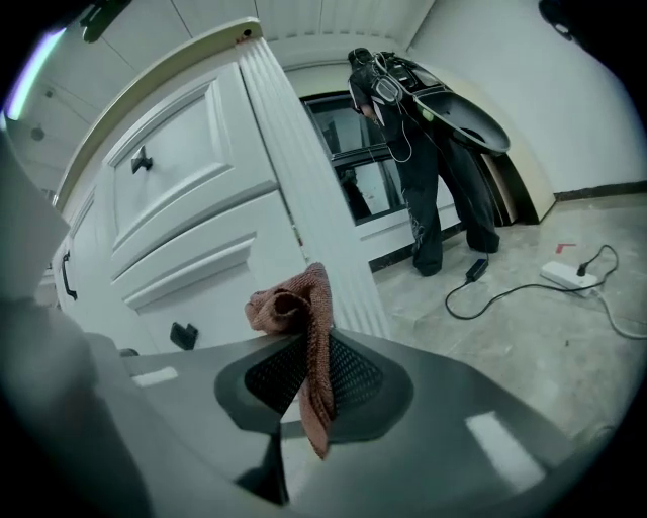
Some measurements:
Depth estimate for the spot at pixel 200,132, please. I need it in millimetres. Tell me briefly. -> The z-distance from the camera to the spot at pixel 200,132 is 115 millimetres.
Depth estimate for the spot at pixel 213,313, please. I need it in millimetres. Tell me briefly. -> The z-distance from the camera to the spot at pixel 213,313 is 130 millimetres.
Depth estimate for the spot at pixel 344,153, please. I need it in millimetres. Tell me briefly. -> The z-distance from the camera to the spot at pixel 344,153 is 1370 millimetres.
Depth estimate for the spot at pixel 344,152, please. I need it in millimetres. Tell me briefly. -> The z-distance from the camera to the spot at pixel 344,152 is 1373 millimetres.
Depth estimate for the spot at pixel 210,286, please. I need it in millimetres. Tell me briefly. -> The z-distance from the camera to the spot at pixel 210,286 is 129 millimetres.
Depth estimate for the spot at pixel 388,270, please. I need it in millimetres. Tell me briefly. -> The z-distance from the camera to the spot at pixel 388,270 is 1043 millimetres.
